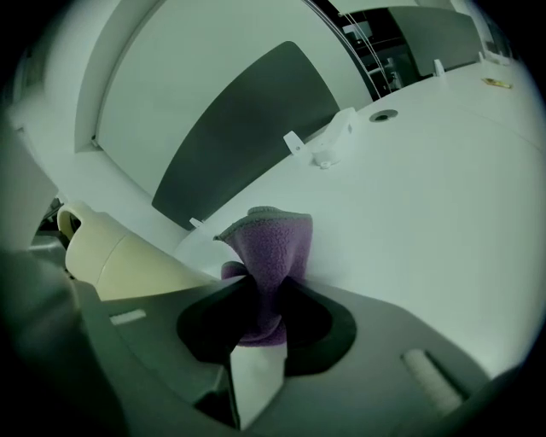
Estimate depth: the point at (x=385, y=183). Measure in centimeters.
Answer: 12.1 centimeters.
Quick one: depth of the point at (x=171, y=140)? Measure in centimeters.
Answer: 47.5 centimeters.
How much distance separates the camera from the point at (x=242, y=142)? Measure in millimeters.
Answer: 340 millimeters.
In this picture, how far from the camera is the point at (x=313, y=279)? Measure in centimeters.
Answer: 12.1 centimeters.
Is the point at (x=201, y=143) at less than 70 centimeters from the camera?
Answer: Yes.
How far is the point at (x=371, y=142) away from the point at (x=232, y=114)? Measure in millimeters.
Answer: 330 millimeters.
